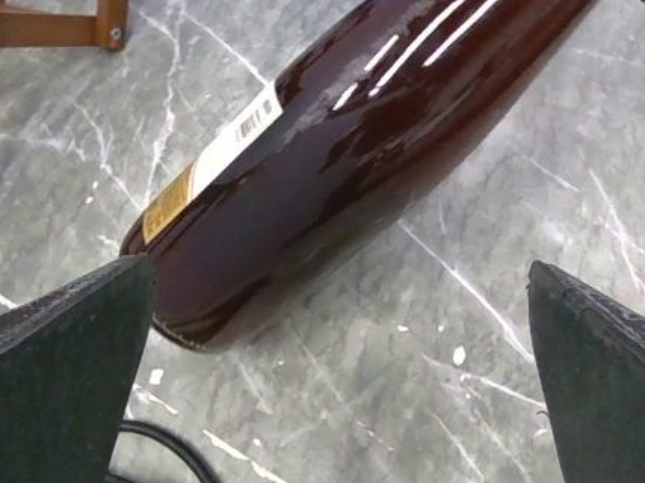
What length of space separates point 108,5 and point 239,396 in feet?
0.89

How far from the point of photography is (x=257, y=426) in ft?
0.97

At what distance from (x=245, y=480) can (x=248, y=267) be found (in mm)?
100

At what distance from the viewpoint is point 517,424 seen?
274 millimetres

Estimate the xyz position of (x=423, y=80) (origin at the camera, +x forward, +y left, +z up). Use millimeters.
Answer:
(215, -34, 54)

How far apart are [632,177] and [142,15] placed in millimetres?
342

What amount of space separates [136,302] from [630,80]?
0.31 metres

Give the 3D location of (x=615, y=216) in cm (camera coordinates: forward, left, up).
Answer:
(31.1, -14.4, 1.2)

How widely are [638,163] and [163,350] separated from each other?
256 mm

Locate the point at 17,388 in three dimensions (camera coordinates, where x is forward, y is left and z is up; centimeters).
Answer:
(9.6, 4.3, -2.1)

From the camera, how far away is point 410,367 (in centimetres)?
29.6

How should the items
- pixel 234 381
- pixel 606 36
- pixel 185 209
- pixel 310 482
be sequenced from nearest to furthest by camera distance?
pixel 185 209
pixel 310 482
pixel 234 381
pixel 606 36

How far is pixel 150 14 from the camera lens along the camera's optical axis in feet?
1.51

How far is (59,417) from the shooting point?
0.362ft

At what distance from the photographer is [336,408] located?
0.964 ft

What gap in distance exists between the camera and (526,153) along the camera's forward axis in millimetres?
340

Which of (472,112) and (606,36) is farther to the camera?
(606,36)

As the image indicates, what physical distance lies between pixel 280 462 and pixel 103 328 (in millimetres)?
181

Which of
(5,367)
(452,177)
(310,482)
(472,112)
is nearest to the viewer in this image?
(5,367)

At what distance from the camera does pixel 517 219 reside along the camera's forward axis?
32.2 centimetres

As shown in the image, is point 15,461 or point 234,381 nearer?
point 15,461

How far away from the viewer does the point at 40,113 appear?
42.8 cm

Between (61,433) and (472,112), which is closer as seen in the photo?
(61,433)
